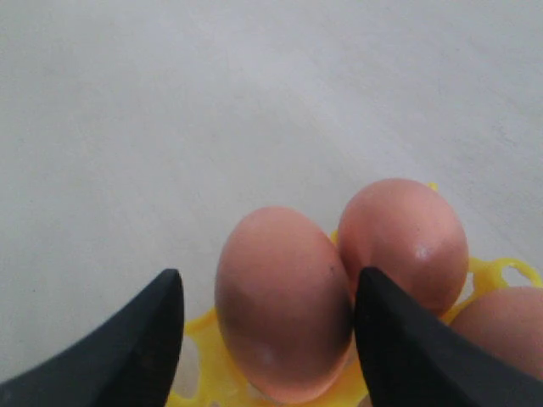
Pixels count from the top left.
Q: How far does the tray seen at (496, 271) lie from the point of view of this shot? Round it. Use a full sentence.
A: In camera coordinates, the tray seen at (496, 271) has a depth of 19 cm.
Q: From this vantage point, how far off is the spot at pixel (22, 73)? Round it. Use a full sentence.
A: The camera sees the spot at pixel (22, 73) at a depth of 34 cm.
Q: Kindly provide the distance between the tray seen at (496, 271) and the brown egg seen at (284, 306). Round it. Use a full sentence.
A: Measured in 3D, the distance from the tray seen at (496, 271) to the brown egg seen at (284, 306) is 13 cm.
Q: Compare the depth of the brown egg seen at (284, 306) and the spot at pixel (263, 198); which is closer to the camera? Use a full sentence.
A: In this photo, of the brown egg seen at (284, 306) and the spot at pixel (263, 198), the one closer to the camera is the brown egg seen at (284, 306).
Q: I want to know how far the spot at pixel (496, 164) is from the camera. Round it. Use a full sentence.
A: From where the picture was taken, the spot at pixel (496, 164) is about 23 cm away.
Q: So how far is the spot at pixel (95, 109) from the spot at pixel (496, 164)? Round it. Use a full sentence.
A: The real-world distance between the spot at pixel (95, 109) and the spot at pixel (496, 164) is approximately 26 cm.
